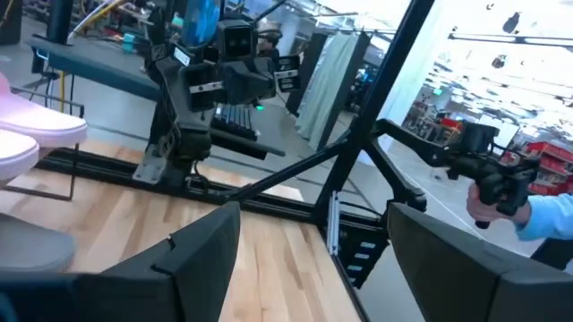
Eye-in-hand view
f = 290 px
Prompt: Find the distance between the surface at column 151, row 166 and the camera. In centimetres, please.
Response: approximately 59 centimetres

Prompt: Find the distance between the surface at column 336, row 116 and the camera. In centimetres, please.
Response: approximately 306 centimetres

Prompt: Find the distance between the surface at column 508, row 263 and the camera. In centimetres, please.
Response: approximately 6 centimetres

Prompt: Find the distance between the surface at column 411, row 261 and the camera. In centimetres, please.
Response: approximately 9 centimetres

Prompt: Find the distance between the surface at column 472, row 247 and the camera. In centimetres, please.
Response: approximately 7 centimetres

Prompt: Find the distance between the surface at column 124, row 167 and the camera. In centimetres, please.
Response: approximately 66 centimetres

